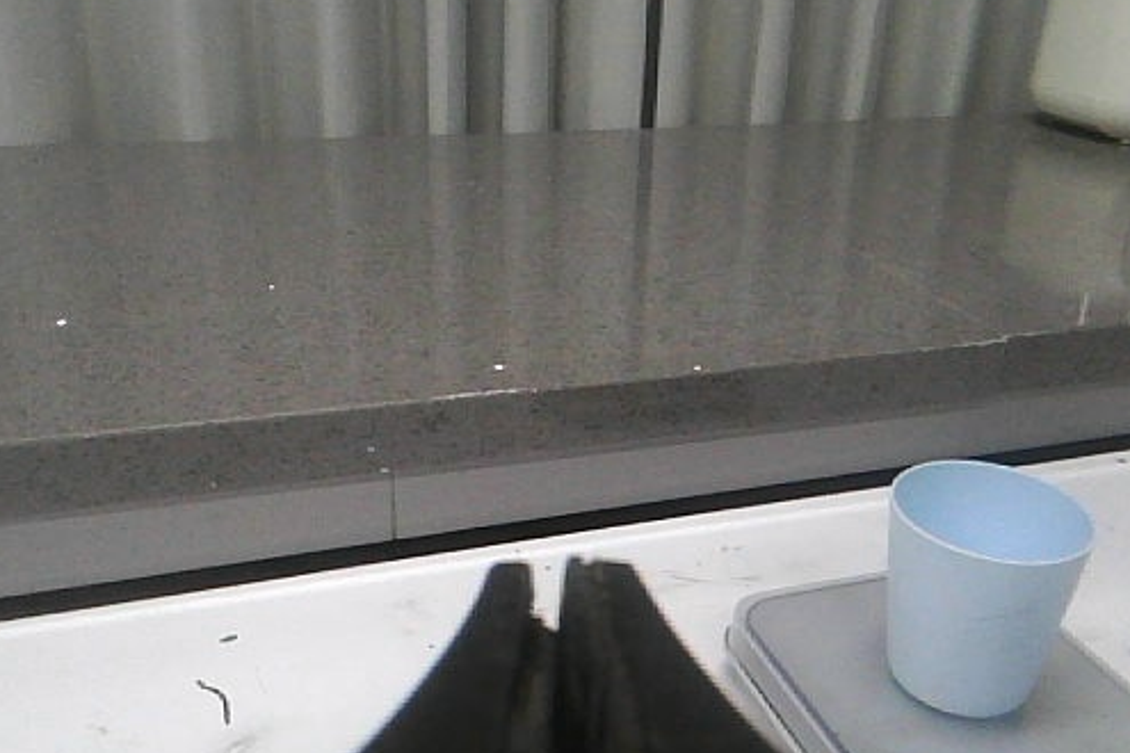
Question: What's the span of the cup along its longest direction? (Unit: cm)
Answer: I'd guess 10.2 cm.

